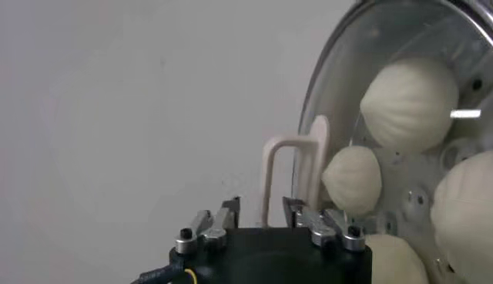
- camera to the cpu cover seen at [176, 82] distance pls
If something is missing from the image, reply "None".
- None
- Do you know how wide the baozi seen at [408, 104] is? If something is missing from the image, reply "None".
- Roughly 6.9 cm
